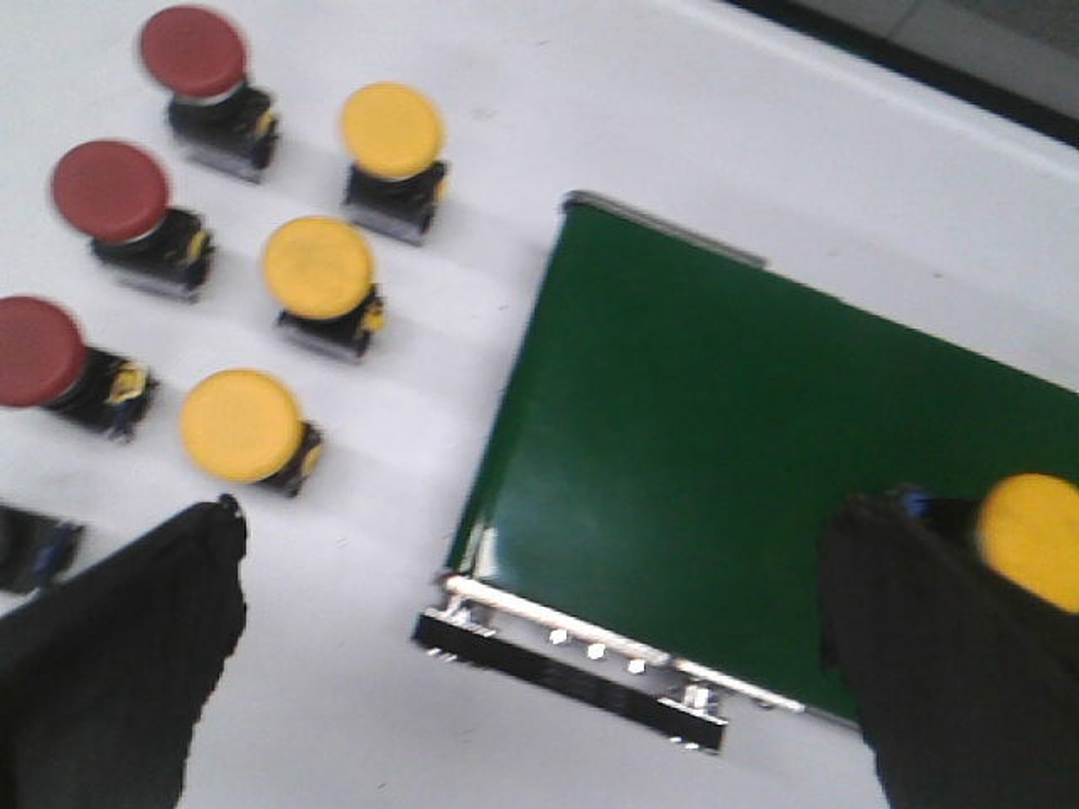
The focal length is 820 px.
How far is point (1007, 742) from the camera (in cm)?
7.0
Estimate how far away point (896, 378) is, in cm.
31.6
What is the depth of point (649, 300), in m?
0.31
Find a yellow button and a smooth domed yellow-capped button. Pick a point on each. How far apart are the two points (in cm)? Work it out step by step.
Yellow button: pixel (391, 127), depth ≈ 30.4 cm
Smooth domed yellow-capped button: pixel (316, 260), depth ≈ 28.6 cm
Offset in the image plane ≈ 5.6 cm
Depth offset = 30.4 − 28.6 = 1.8 cm
Total distance = √(offset in the image plane² + depth offset²) = √(5.6² + 1.8²) = 5.9 cm
